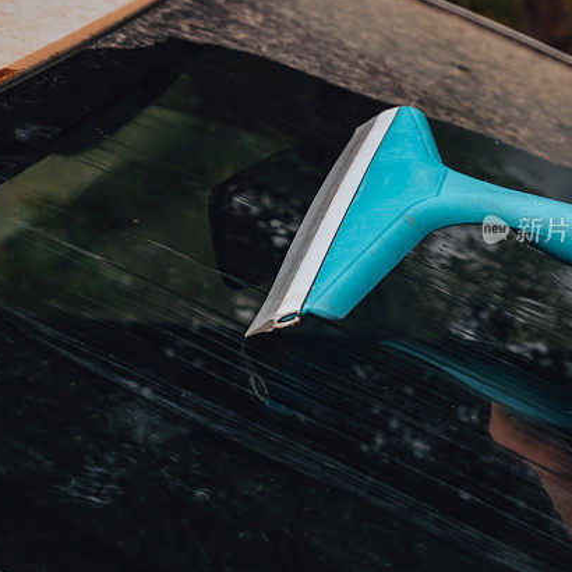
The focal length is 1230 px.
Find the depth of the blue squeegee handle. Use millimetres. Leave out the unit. 711
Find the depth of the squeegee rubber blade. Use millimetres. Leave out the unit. 689
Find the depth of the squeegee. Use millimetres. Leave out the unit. 709
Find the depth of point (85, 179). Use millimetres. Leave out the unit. 675
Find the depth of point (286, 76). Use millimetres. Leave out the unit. 836
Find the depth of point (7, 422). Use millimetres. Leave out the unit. 552
